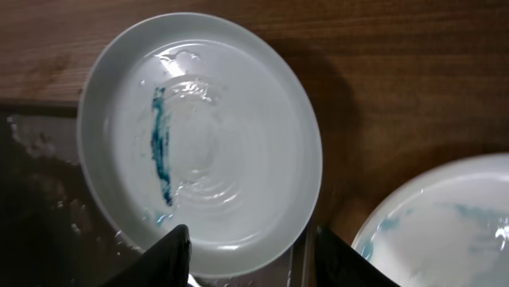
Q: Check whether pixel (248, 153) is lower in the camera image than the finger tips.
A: No.
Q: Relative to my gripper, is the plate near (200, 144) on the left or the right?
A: left
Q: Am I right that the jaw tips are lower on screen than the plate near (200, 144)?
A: Yes.
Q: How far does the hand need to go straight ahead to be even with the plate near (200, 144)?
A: 10.3 centimetres or so.
